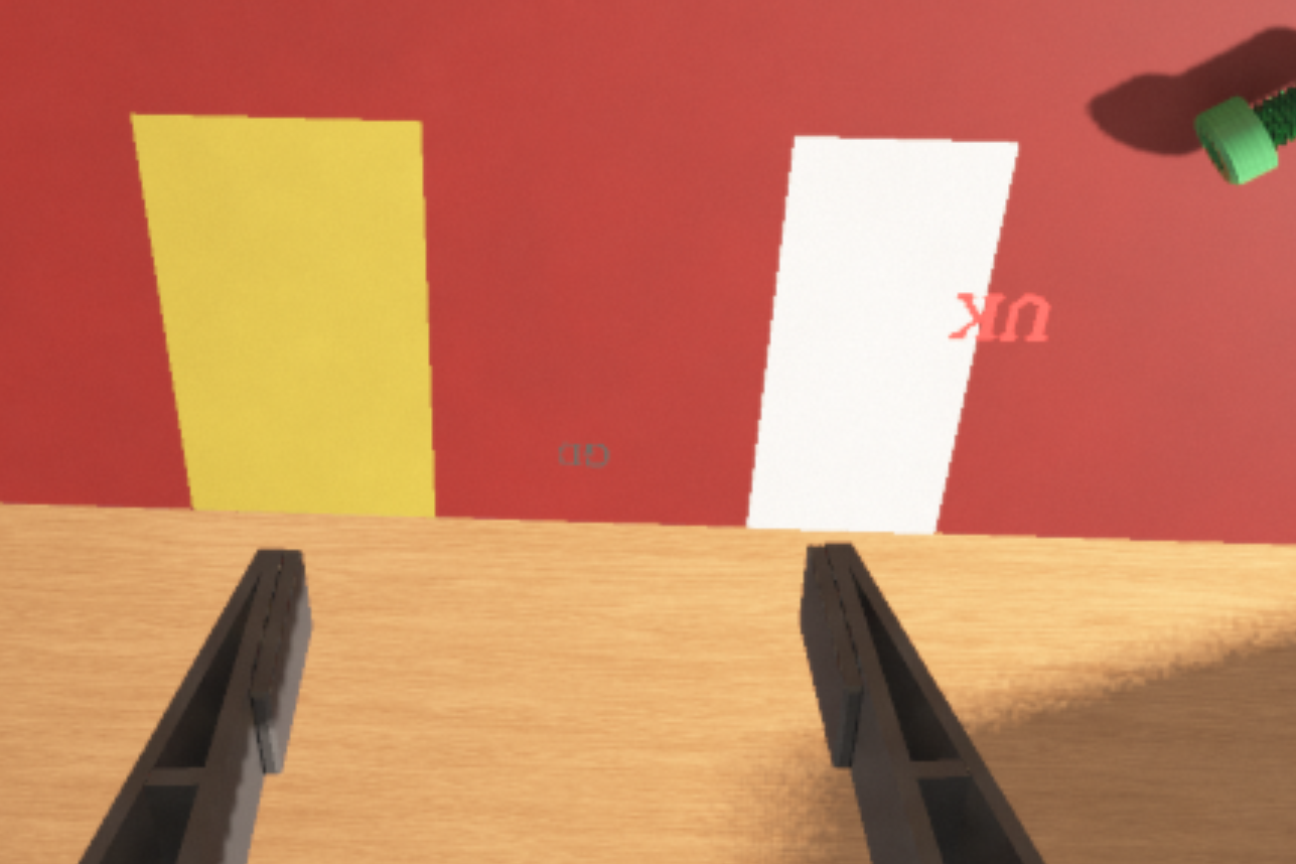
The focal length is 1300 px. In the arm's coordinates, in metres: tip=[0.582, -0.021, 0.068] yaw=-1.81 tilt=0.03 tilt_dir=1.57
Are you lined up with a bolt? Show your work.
Bolt: at (1288, 113)
Where the gripper would land: (573, 70)
Offset right in the picture: about 0.134 m
Offset up in the picture: about -0.004 m
Picture right, in the arm's axes = (cos(yaw), sin(yaw)) = (cos(-1.81), sin(-1.81)) = (-0.237, -0.972)
Picture up, in the arm's axes = (-sin(yaw), cos(yaw)) = (0.972, -0.237)
Move = offset right * picture right + offset up * picture up = 0.134 * (-0.237, -0.972) + (-0.004) * (0.972, -0.237) = (-0.036, -0.129) m
Goal = tip + move = (0.582, -0.021) + (-0.036, -0.129) = (0.546, -0.150) m
Distance to move = sqrt((-0.036)^2 + (-0.129)^2) = 0.134 m
Lined up (within 0.02 m)? 0.134 >= 0.02, so no
